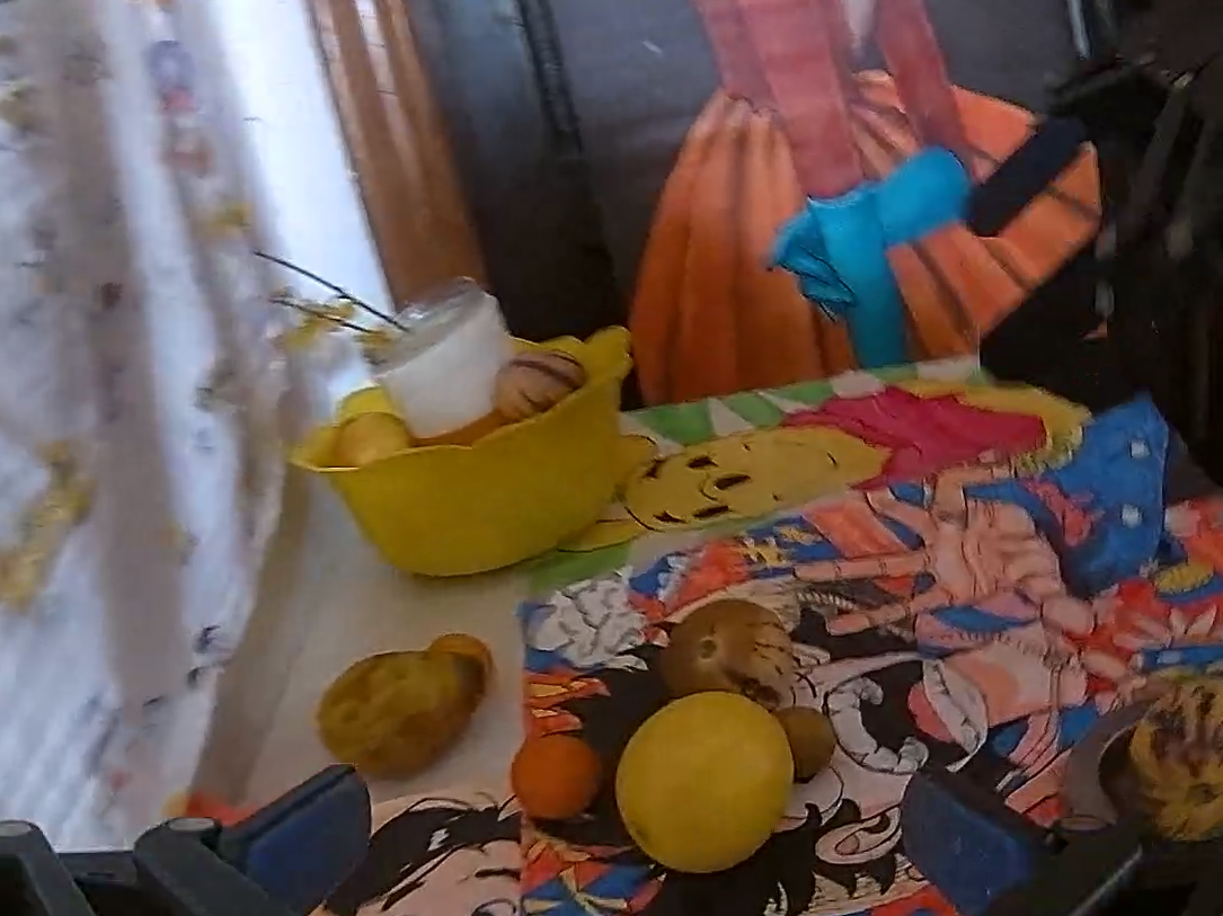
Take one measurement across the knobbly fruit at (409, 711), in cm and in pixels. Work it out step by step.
True size: about 5.2 cm
Edge pixels: (356, 663), (449, 746)
Size in the image = sqrt((449 - 356)^2 + (746 - 663)^2) = 125 px
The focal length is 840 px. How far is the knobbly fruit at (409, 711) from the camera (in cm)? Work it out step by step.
Depth = focal length * true size / size in the image = 840 * 5.2 / 125 = 34.9 cm
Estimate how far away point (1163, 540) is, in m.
0.352
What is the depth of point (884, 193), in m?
0.797
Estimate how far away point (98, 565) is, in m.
0.238
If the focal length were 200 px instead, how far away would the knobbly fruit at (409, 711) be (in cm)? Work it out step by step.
Depth = focal length * true size / size in the image = 200 * 5.2 / 125 = 8.3 cm
